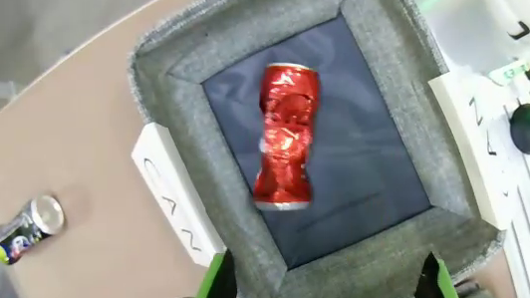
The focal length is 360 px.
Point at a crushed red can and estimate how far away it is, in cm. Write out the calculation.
Position in the image: (291, 86)
Opposite edges: (281, 210), (292, 64)
Apparent size = √((292 - 281)² + (210 - 64)²) = 146 px
True size ≈ 12.7 cm
Distance from the camera = focal length × true size / apparent size = 360 × 12.7 / 146 = 31.3 cm
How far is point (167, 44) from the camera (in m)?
0.272
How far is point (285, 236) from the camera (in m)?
0.362
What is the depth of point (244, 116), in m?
0.351
